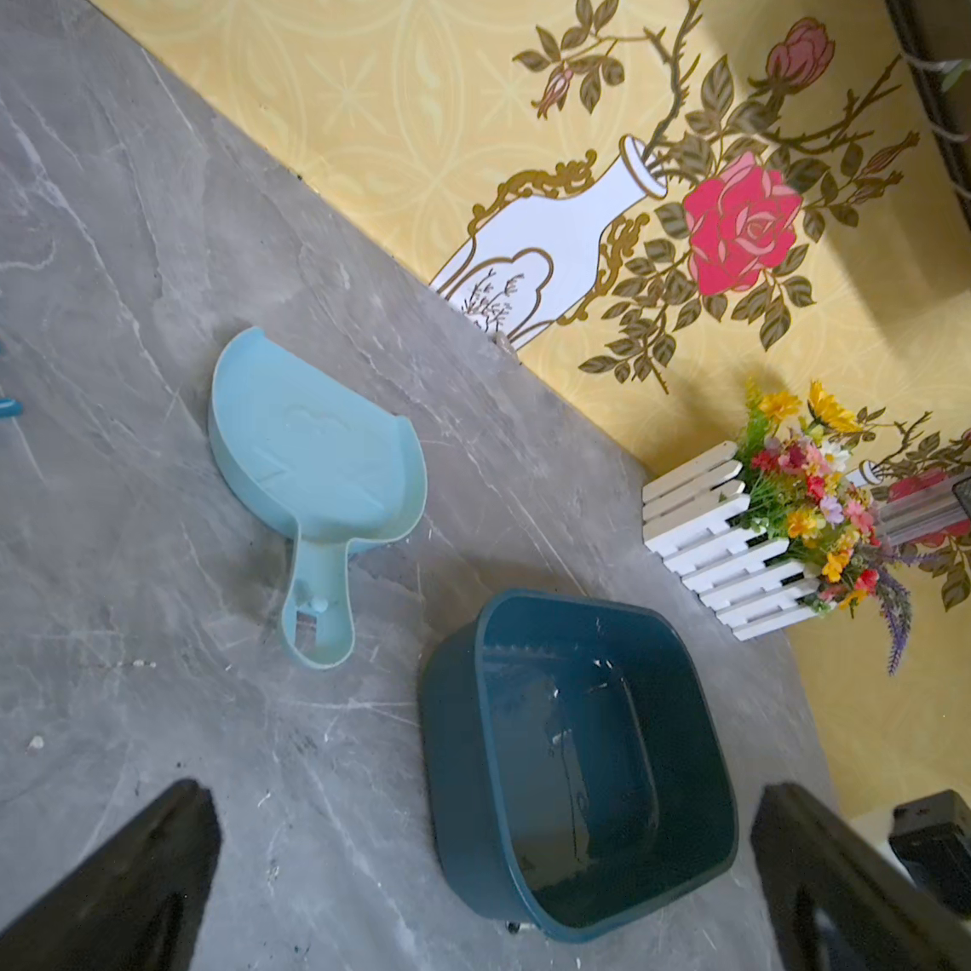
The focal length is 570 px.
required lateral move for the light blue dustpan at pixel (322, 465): left
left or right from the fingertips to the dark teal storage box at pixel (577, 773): right
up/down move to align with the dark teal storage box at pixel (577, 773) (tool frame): down by 0.264m
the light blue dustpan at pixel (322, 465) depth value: 0.363m
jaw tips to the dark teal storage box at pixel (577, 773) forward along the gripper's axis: 0.216m
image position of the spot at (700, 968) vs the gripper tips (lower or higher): lower
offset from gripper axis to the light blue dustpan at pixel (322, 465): left by 0.098m, down by 0.062m
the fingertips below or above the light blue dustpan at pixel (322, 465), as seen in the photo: below
